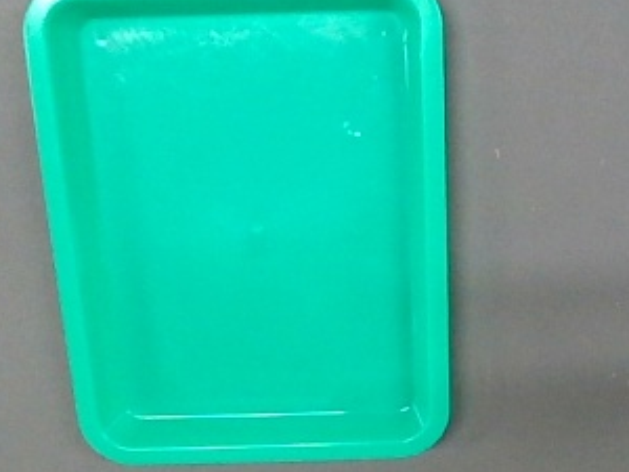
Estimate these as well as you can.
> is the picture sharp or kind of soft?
it's a bit soft and grainy, but the main shapes are still easy to make out.
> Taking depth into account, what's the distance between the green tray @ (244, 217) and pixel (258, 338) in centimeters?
8.9
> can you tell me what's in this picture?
an empty green tray with rounded corners is sitting on a plain dark grey surface.
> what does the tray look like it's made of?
it looks like smooth, slightly shiny plastic.
